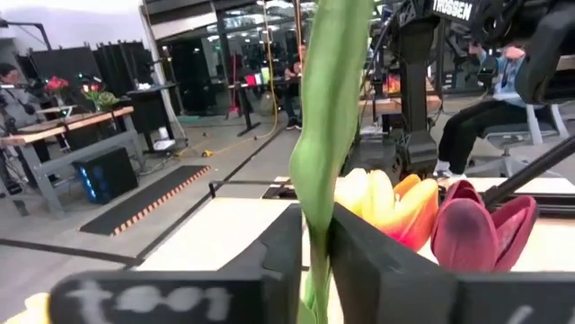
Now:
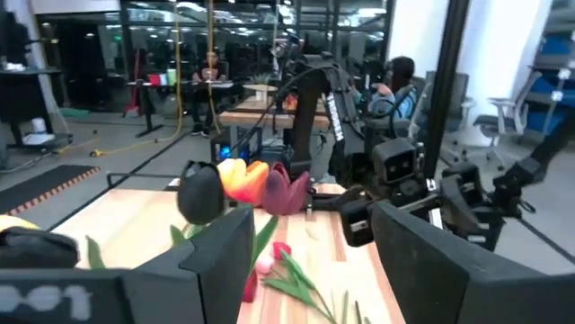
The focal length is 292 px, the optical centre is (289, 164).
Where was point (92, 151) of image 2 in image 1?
[203, 152]
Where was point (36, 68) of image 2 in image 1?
[158, 85]
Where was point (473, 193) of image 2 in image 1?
moved
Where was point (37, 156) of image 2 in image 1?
[164, 159]
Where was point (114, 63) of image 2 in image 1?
[216, 71]
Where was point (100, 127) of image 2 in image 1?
[208, 130]
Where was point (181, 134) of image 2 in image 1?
[278, 130]
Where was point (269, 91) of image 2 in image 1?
[365, 75]
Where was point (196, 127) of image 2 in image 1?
[291, 121]
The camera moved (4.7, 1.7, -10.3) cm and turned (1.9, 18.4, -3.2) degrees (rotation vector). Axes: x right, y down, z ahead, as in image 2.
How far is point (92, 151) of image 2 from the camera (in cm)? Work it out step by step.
Match in image 1: (203, 152)
Lens distortion: small
Without the rotation = (203, 152) rotated by (-1.9, -18.4, 3.2) degrees = (87, 152)
Parallax in x = 87 - 92 = -5 px, too small to triangulate
Depth by eye ~ 347.1 cm
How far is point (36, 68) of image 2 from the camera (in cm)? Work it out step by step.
Match in image 1: (158, 85)
Lens distortion: small
Without the rotation = (158, 85) rotated by (-1.9, -18.4, 3.2) degrees = (29, 67)
Parallax in x = 29 - 36 = -7 px, too small to triangulate
Depth by eye ~ 331.1 cm
